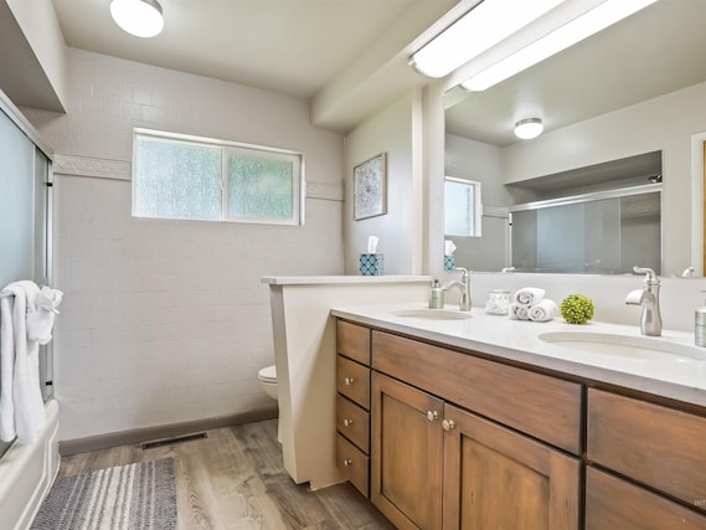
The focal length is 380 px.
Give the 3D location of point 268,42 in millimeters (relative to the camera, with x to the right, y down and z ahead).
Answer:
(-484, -1275, 2195)

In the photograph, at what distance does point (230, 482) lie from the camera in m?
1.90

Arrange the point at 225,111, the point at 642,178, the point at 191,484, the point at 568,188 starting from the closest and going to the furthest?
the point at 642,178
the point at 568,188
the point at 191,484
the point at 225,111

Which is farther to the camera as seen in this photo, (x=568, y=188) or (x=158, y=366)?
(x=158, y=366)

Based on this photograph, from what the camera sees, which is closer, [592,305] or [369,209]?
[592,305]

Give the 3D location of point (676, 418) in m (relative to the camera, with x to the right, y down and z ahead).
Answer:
(0.57, 0.27, 0.67)

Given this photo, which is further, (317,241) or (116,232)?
(317,241)

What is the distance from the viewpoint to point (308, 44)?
2.20 m

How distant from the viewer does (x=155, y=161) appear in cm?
253

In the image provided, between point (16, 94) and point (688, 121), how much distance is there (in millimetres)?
2924

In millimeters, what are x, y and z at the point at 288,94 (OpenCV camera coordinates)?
(-478, -1261, 2836)

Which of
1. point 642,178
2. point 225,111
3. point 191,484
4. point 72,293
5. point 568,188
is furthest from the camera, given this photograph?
point 225,111

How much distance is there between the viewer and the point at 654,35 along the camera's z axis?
124cm

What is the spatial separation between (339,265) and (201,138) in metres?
1.33

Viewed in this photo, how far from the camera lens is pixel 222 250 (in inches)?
103

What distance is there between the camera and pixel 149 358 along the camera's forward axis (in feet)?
7.93

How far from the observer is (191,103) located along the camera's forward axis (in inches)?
101

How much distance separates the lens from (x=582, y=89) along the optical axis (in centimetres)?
146

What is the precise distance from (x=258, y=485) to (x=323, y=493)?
33cm

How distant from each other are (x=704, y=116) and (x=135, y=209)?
2768 mm

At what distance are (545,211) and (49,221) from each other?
8.40 feet

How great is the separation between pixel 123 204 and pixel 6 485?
155 centimetres

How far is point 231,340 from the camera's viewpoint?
2637mm
